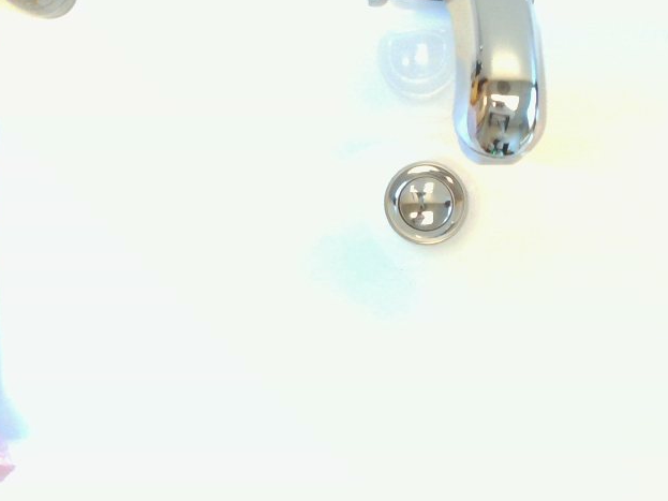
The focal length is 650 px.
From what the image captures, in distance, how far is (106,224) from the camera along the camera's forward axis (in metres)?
0.46

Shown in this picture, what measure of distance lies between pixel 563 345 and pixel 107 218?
1.071 feet

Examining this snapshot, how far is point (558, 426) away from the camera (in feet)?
1.43

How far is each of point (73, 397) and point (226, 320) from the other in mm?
118

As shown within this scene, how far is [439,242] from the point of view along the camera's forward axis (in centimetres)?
44.7

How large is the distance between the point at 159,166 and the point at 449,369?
247 mm

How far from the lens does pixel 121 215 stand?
462 millimetres

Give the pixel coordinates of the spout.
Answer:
(501, 82)

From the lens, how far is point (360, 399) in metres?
0.44

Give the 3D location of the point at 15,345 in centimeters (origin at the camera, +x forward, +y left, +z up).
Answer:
(45.8, 22.2, -6.7)

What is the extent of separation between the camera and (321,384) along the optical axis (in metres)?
0.45

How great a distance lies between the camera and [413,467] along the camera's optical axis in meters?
0.44

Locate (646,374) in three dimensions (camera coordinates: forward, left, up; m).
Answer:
(0.436, -0.206, -0.082)

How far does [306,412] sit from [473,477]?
119 millimetres

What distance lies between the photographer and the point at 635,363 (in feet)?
1.43
